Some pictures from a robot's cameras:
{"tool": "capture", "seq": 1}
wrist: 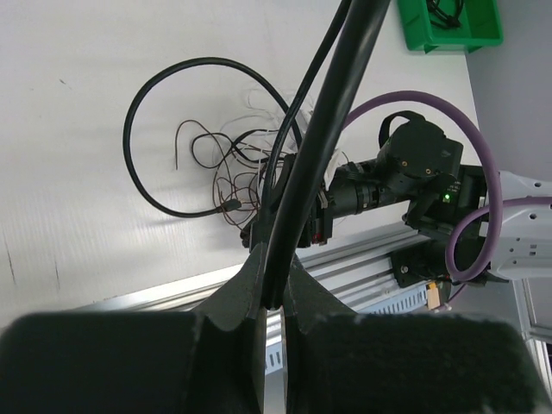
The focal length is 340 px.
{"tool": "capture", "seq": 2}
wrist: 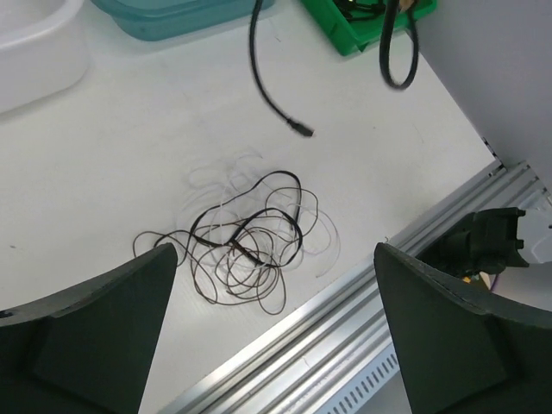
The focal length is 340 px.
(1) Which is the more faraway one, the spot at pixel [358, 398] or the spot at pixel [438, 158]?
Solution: The spot at pixel [438, 158]
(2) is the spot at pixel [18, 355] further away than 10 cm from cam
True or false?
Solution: False
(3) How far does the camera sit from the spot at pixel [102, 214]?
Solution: 45.7 cm
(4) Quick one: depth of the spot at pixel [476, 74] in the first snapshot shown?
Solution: 81.2 cm
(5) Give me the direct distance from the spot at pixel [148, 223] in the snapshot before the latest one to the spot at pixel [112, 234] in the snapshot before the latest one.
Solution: 4.5 cm
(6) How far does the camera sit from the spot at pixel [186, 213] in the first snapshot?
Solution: 46.0 cm
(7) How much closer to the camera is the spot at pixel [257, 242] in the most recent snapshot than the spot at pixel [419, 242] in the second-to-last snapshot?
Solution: 14.1 cm
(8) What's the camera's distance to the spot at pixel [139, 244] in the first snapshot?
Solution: 43.2 cm
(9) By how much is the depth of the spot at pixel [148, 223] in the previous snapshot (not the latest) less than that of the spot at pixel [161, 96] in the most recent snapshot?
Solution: 8.9 cm
